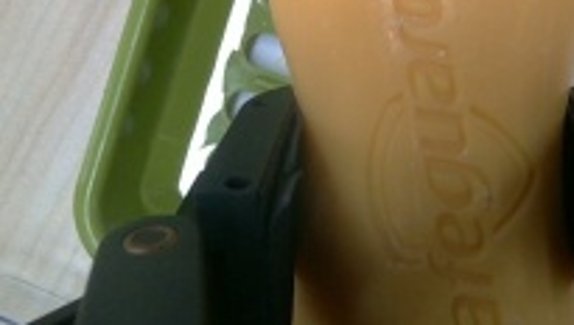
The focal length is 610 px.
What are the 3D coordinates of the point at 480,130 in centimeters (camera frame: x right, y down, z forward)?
(2.3, -0.4, 7.0)

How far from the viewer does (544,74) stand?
2.80 inches

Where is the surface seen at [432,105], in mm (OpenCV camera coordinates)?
(17, -7, 70)

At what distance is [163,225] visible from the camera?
0.073 m

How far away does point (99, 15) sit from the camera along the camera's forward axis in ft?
0.601

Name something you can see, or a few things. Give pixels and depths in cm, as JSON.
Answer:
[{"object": "dish", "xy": [175, 54], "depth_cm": 16.4}, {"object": "soap", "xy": [435, 110], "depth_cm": 7.0}]

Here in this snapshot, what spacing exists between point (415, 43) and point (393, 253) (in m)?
0.026

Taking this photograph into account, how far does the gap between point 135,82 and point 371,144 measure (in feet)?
0.305

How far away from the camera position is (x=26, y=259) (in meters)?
0.199

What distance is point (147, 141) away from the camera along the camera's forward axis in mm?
168

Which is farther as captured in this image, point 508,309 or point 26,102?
point 26,102

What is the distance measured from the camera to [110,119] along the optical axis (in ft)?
0.497

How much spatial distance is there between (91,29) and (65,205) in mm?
53

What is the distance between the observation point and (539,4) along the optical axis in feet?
0.223

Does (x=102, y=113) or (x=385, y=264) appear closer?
(x=385, y=264)

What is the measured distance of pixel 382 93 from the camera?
71mm

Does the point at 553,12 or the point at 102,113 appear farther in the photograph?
the point at 102,113

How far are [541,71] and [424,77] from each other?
0.051 ft
